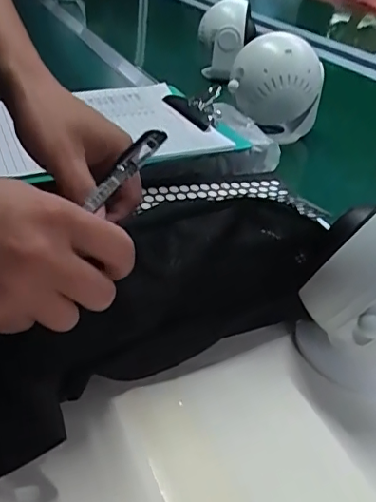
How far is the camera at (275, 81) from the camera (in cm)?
70.1
